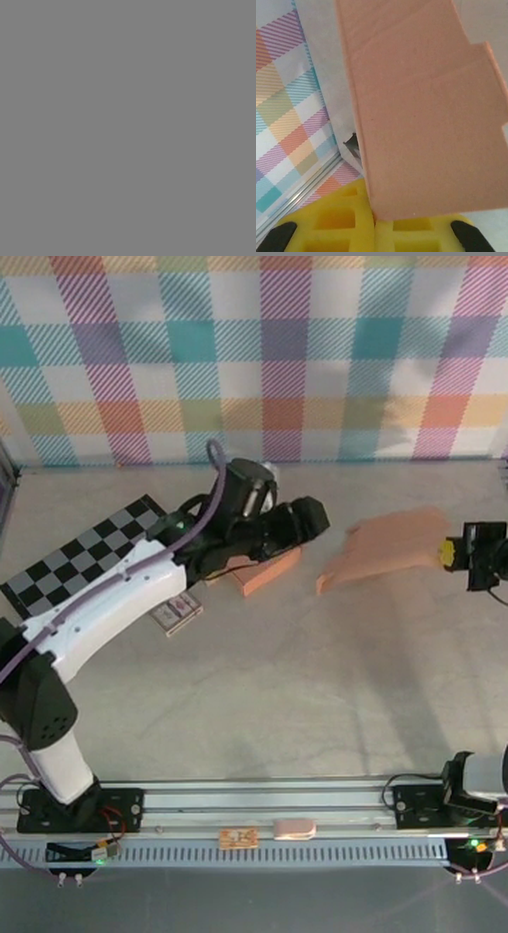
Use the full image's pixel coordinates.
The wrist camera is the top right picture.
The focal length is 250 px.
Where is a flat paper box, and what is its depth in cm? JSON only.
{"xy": [423, 107], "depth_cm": 6.9}
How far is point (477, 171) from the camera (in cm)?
6.0
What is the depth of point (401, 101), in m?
0.072
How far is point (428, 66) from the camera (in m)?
0.070
